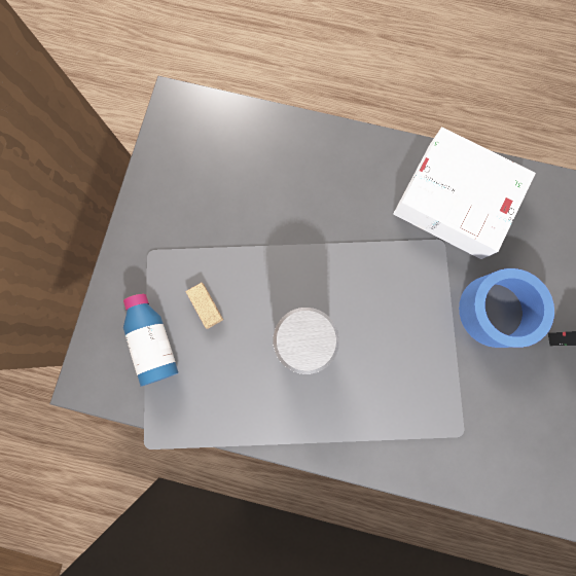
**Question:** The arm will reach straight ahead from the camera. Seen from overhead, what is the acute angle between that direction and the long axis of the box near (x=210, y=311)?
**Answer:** Roughly 30°.

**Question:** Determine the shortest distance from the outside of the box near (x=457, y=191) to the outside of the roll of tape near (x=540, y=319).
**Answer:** Roughly 1.0in.

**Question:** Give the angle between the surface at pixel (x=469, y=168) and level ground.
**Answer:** Roughly 0°.

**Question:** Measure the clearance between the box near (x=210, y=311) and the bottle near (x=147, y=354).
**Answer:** Roughly 1.7in.

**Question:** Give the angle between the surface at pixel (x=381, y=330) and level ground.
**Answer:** Roughly 0°.

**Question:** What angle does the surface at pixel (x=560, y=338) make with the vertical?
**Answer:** Roughly 0°.

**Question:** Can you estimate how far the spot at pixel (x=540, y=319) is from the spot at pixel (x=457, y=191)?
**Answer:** Roughly 7.8in.

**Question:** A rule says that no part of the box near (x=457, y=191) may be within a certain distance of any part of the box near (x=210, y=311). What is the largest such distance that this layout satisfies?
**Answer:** Roughly 11.3in.

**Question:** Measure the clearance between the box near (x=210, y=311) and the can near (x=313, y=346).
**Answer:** Roughly 3.0in.

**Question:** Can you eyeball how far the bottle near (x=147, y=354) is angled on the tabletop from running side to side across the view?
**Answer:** Roughly 70°.

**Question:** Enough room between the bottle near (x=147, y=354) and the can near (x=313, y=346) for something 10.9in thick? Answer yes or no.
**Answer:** No.

